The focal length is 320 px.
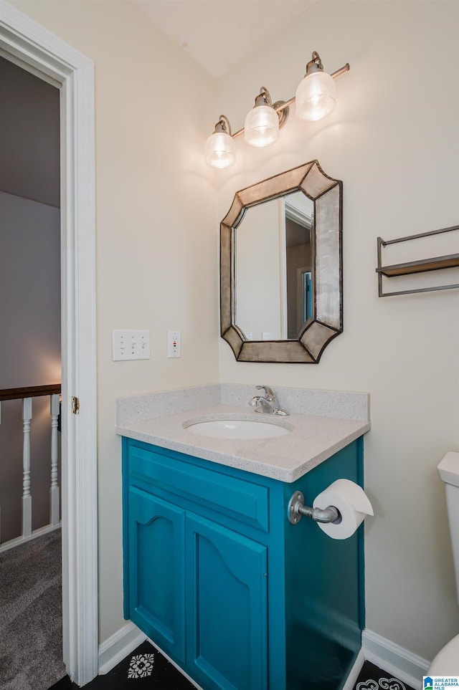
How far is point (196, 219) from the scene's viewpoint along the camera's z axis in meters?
1.59

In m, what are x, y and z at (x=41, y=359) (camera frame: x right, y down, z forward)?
(-1.69, 0.13, 2.90)

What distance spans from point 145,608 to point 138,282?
1229 mm

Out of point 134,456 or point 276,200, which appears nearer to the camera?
point 134,456

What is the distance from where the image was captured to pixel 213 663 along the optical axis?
960 millimetres

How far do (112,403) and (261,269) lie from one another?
0.89 meters

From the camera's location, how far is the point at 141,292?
133 cm

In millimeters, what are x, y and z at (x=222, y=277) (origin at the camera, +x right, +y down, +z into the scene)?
(-35, -348, 1669)

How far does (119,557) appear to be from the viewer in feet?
4.04

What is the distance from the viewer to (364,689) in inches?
43.0

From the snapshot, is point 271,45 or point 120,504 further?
point 271,45

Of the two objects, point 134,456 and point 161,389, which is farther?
point 161,389

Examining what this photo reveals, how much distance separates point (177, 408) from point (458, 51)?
5.30 feet

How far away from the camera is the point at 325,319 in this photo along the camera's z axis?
4.31 ft

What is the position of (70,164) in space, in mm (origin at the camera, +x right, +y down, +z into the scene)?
(-556, -633, 1131)

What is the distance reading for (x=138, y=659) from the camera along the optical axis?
3.97 feet

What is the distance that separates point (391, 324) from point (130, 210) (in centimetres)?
109

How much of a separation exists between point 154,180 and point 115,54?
1.49 feet

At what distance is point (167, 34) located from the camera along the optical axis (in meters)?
1.43

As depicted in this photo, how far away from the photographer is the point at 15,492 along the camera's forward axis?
97.5 inches

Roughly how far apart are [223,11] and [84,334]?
57.5 inches
